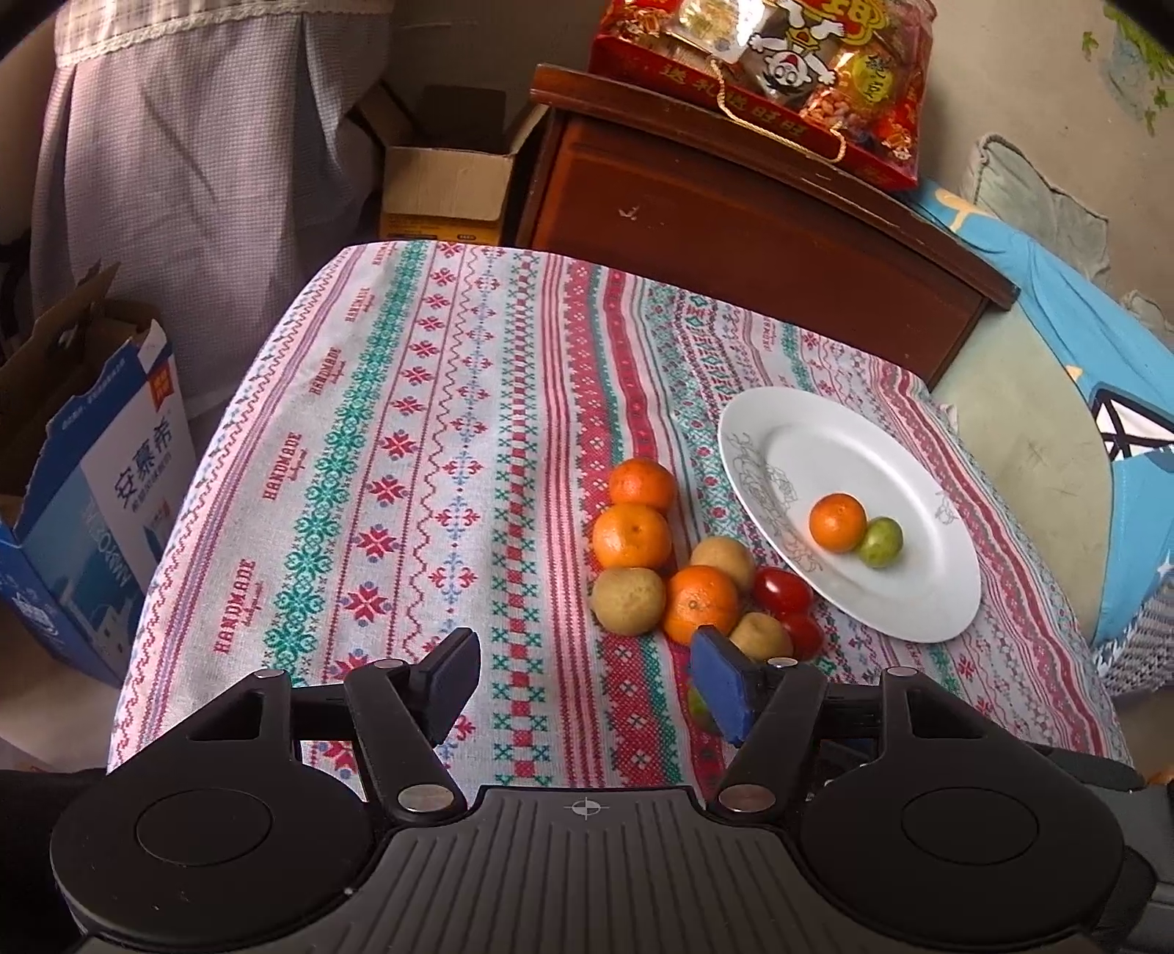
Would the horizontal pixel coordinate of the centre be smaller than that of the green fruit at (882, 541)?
Yes
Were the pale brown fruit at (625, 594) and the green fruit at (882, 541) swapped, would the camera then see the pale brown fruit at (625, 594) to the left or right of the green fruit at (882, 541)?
Right
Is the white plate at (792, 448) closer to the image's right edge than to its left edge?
Yes
